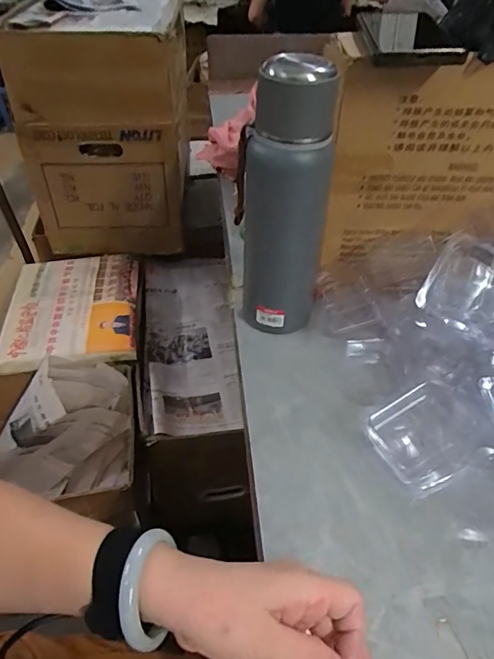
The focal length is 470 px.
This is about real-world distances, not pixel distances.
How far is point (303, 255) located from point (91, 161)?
709 mm

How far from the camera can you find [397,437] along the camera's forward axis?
17.25 inches

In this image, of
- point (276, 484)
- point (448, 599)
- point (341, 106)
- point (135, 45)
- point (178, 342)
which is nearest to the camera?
point (448, 599)

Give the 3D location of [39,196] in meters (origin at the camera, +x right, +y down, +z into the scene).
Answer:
(-0.490, -0.315, 1.095)

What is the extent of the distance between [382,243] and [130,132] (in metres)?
0.659

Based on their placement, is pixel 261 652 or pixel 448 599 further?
pixel 448 599

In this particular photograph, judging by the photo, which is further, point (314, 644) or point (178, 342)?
point (178, 342)

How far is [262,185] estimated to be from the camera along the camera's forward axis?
453mm

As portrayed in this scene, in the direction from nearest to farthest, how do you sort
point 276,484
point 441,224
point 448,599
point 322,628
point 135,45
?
point 322,628 → point 448,599 → point 276,484 → point 441,224 → point 135,45

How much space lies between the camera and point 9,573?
0.318m

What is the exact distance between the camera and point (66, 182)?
1.055m

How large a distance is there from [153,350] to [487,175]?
2.415ft

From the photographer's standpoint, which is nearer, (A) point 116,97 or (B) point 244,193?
(B) point 244,193

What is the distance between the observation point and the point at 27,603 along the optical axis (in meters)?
0.319

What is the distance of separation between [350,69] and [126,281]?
2.496ft

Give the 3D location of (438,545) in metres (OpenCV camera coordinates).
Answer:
(0.152, 0.173, 0.372)

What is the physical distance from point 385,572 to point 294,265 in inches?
12.26

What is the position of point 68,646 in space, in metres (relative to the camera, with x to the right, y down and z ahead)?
(-0.175, 0.311, 0.454)

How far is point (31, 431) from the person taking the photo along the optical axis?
913 mm

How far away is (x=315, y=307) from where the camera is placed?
0.554 meters

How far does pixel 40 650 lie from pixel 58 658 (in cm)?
2.4

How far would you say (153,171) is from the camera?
1073mm

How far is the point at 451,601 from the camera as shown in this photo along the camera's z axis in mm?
344
